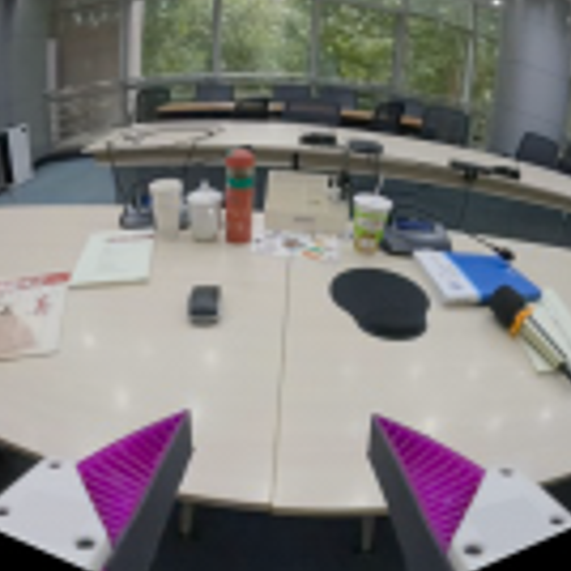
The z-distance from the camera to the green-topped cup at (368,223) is 84.4 centimeters.
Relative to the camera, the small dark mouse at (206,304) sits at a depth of 64.7 centimeters.
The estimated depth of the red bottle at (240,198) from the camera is 84.6 centimeters.
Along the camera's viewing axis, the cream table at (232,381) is 53.4 centimeters out.
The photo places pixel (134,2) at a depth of 392.5 centimeters.
